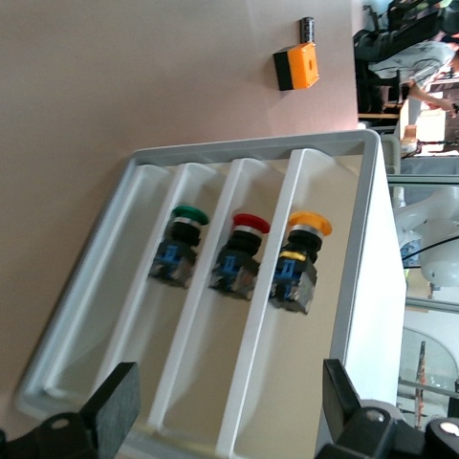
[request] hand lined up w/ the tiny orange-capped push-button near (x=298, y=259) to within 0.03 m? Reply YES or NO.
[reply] NO
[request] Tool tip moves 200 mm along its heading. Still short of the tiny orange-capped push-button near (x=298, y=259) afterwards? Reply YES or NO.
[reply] NO
